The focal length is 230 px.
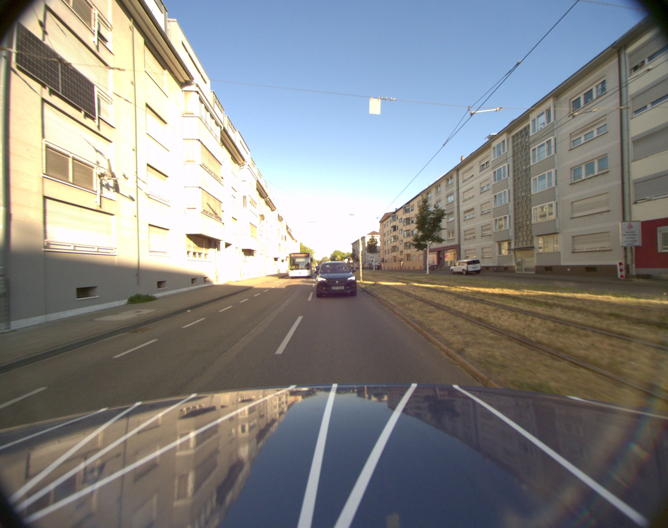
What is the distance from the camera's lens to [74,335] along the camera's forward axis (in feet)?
18.8

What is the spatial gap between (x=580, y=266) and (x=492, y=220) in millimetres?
11008

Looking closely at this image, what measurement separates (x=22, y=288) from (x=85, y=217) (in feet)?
9.17

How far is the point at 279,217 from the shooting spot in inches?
1767

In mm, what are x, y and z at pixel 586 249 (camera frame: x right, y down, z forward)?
(19328, -1323, 18008)

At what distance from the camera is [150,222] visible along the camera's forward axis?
10543mm

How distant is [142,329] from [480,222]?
3451 centimetres

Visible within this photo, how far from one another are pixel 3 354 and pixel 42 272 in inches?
108

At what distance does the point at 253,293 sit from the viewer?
14.4 m

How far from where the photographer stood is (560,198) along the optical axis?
65.0 ft

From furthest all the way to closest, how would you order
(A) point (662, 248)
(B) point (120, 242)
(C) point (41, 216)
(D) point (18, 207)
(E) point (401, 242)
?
(E) point (401, 242), (A) point (662, 248), (B) point (120, 242), (C) point (41, 216), (D) point (18, 207)

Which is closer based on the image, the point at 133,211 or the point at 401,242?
the point at 133,211

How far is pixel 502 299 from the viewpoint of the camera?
8194 mm

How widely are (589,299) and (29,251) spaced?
16348mm

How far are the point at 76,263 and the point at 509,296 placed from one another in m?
14.8

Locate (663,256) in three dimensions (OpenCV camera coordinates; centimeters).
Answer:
(1931, -61, 1382)

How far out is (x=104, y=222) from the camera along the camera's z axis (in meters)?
8.38

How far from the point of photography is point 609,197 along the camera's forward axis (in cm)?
1640

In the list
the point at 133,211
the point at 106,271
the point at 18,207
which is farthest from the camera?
the point at 133,211

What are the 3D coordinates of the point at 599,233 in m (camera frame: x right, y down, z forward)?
(19.26, -2.39, 17.11)

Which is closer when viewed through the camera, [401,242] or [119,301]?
[119,301]

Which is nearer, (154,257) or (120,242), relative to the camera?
(120,242)

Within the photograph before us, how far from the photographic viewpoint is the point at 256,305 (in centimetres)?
985
